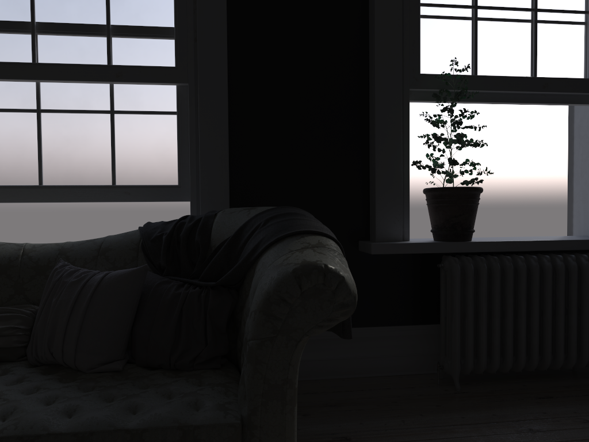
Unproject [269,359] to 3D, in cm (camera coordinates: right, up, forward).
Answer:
(-8, -42, 167)

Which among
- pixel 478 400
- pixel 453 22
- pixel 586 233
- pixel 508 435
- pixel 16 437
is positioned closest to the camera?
pixel 16 437

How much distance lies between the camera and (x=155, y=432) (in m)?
1.64

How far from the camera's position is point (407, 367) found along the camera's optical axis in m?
3.45

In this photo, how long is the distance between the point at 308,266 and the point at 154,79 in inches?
77.7

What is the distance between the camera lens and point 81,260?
101 inches

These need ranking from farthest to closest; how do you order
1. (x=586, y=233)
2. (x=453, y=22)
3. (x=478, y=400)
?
(x=586, y=233), (x=453, y=22), (x=478, y=400)

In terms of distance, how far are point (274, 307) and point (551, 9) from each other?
3081mm

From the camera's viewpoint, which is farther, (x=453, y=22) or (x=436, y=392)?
(x=453, y=22)

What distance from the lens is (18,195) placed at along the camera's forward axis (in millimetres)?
3063

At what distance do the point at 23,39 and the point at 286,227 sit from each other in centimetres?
213

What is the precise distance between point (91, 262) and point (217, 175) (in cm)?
94

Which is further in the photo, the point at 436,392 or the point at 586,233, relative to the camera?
the point at 586,233

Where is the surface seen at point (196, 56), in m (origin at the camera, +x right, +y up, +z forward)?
(-0.60, 1.08, 3.14)

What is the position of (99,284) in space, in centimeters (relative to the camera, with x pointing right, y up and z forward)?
(-85, -23, 222)

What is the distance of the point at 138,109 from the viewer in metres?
3.16

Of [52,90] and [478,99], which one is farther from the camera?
[478,99]

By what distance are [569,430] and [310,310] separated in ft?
5.76

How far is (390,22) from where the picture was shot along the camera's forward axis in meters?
3.25

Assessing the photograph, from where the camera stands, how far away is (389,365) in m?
3.43

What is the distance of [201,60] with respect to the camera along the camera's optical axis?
3098mm

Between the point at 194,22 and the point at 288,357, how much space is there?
2313mm

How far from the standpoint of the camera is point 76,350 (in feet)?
6.93
